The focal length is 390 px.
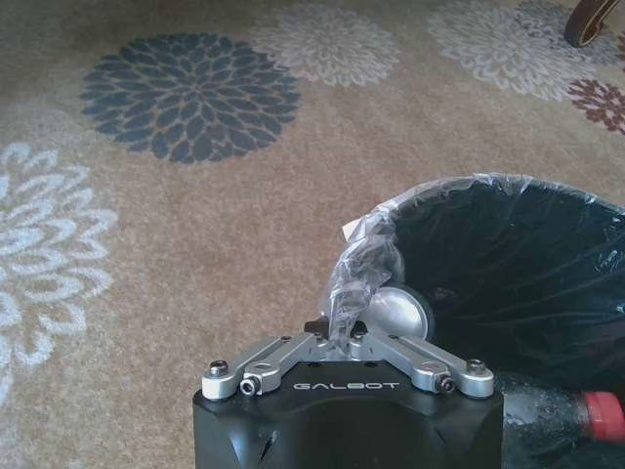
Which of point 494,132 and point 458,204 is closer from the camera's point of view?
point 458,204

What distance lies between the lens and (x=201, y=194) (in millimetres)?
568

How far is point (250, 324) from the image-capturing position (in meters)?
0.47

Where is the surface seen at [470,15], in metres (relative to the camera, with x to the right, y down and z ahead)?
(0.429, -0.619, 1.052)

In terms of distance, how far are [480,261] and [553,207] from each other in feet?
0.16

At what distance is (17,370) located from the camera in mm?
402

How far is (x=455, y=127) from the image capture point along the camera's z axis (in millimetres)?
755

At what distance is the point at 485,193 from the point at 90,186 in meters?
0.53

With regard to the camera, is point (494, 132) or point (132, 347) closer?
point (132, 347)

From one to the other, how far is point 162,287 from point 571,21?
1.20m

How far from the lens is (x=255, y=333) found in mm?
465

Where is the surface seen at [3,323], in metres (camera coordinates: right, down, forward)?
(-0.346, 0.094, 0.426)

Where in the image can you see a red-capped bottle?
(601, 415)

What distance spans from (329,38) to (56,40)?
21.49 inches

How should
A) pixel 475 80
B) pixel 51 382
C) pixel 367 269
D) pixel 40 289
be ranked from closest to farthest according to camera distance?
pixel 367 269, pixel 51 382, pixel 40 289, pixel 475 80

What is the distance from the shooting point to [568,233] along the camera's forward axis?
0.22 meters

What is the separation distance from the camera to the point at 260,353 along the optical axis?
0.512ft

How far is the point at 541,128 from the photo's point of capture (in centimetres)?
80.2
